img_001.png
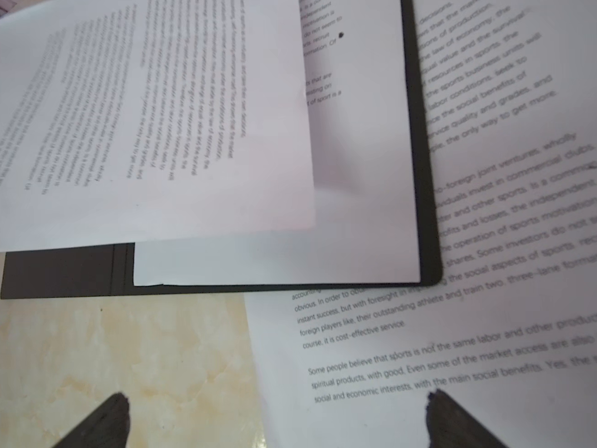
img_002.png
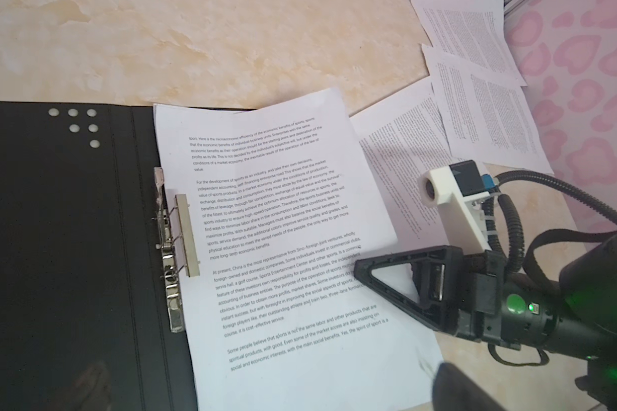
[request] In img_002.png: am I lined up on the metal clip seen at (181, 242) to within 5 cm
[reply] No
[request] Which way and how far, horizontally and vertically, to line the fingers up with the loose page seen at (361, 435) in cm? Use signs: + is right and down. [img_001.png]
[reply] (4.3, 5.9)
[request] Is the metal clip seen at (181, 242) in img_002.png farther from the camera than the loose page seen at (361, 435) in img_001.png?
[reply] Yes
